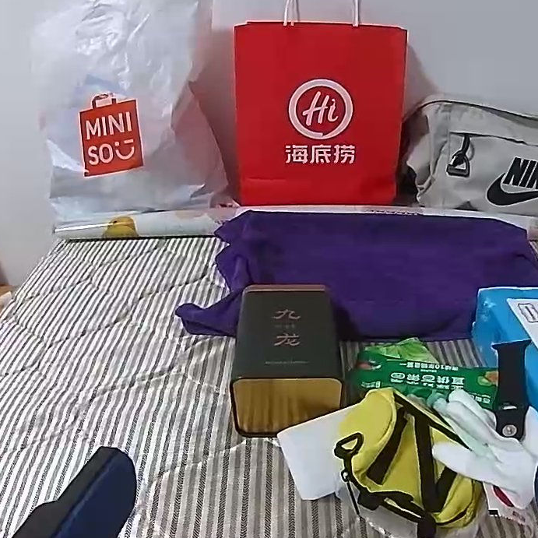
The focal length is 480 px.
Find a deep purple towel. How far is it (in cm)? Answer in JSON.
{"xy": [384, 265], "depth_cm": 56.9}
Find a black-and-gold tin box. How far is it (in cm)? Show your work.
Pixel: (286, 367)
Opposite edges: (232, 362), (342, 362)
Apparent span = 342 - 232 = 110 px
True span ~ 7.9 cm
Distance from the camera = focal length * true span / apparent span = 480 * 7.9 / 110 = 34.5 cm
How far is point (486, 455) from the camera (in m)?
0.296
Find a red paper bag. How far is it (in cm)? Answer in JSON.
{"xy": [319, 114], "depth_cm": 60.5}
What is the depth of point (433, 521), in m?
0.275
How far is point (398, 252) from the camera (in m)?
0.598
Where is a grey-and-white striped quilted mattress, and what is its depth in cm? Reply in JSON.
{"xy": [95, 367], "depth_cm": 41.1}
